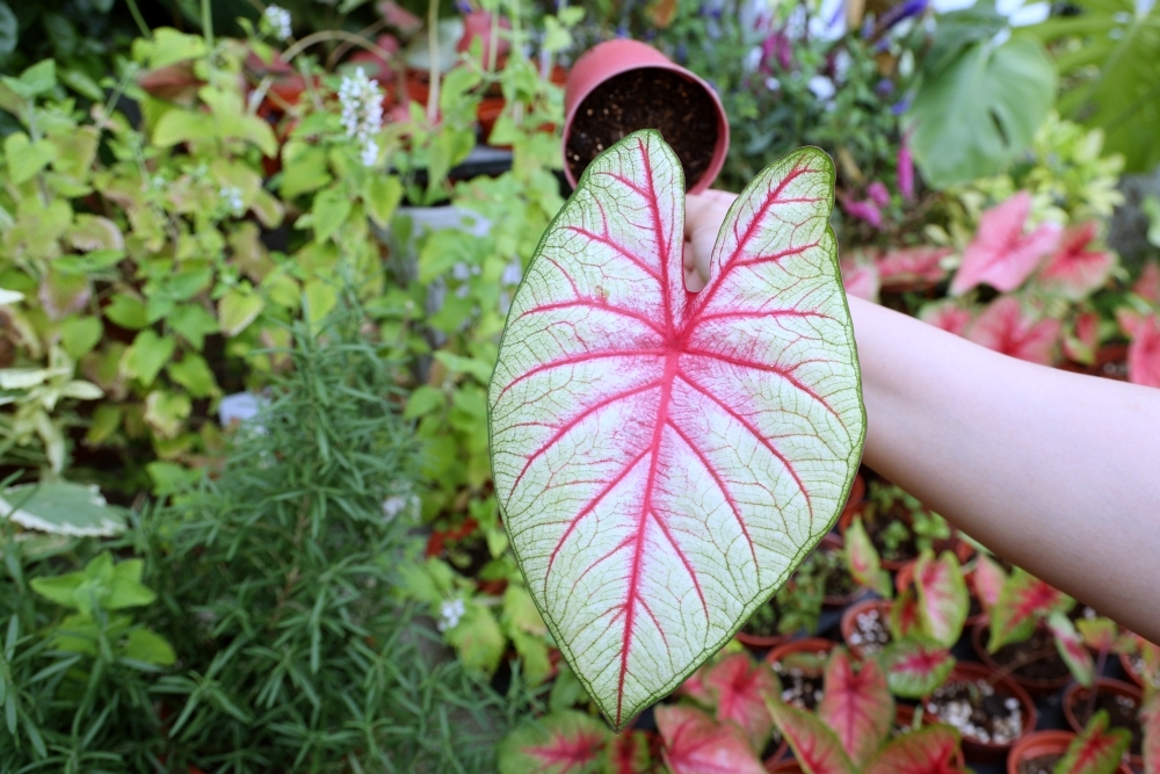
Does the width of the caladium leaf at pixel x=674, y=413 exceed 2.7 inches? Reply YES or NO.
Answer:
YES
Does the width of the terracotta pot at pixel x=624, y=63 exceed 3 inches? Reply YES or NO.
Answer:
YES
Please estimate how far the caladium leaf at pixel x=674, y=413 lies from the terracotta pot at pixel x=624, y=63. (Unit: inches)
Answer:
10.9 inches
What length does the caladium leaf at pixel x=674, y=413 have in inches?
Answer:
8.6 inches
distance from camera to the terracotta pot at pixel x=624, y=63 in inches?
Answer:
23.6 inches
What distance separates the caladium leaf at pixel x=674, y=413 from the camera in inches?
Answer:
16.0 inches
